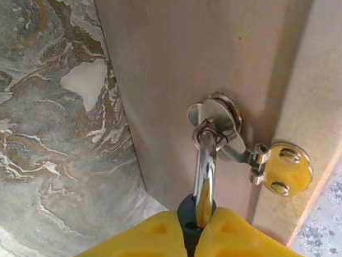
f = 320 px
Up or down, and how much, to bring the fingers in line with the hasp near (217,115) in the wrist camera picture? Use centimetres. Answer: up 3.4 cm
What planar move lines the claw up with the padlock shackle near (205,162), no forward motion? Use centimetres. Answer: right 0.4 cm, then up 2.3 cm
Sideways, where's the hasp near (217,115) compared to the fingertips? Use centimetres. Answer: right 0.7 cm
